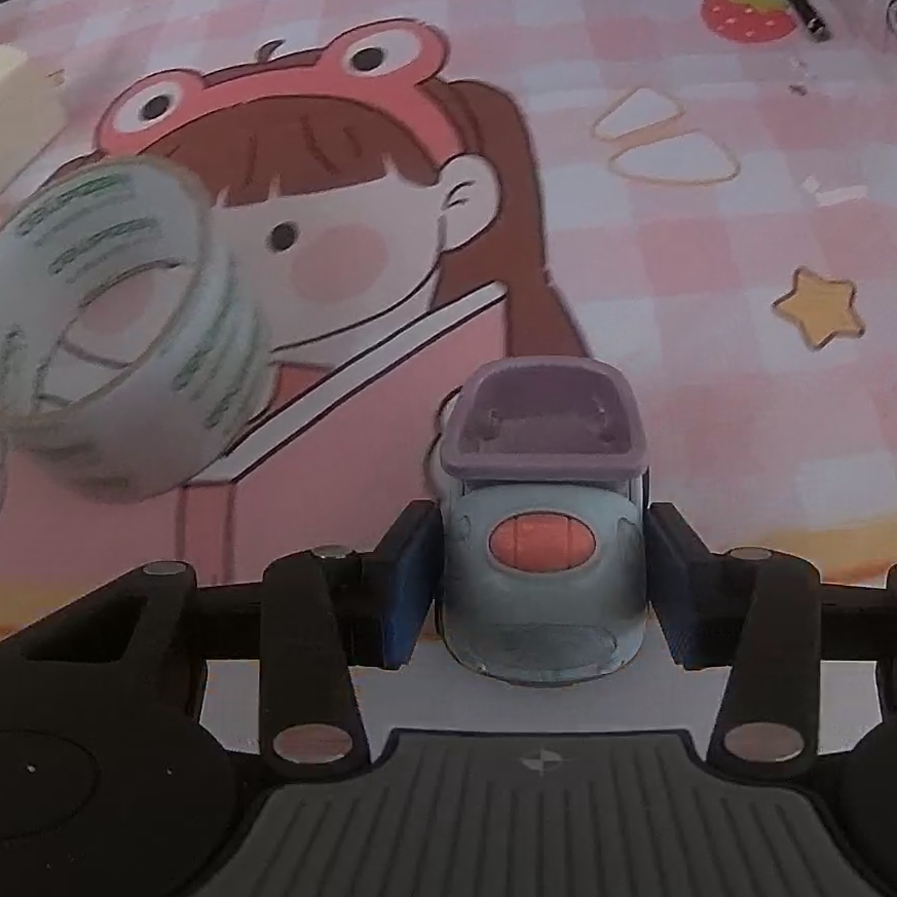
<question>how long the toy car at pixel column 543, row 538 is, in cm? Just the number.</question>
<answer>5.8</answer>
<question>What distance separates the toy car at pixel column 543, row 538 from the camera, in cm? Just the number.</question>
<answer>11.9</answer>
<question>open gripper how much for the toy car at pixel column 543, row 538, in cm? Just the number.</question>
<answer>3.3</answer>
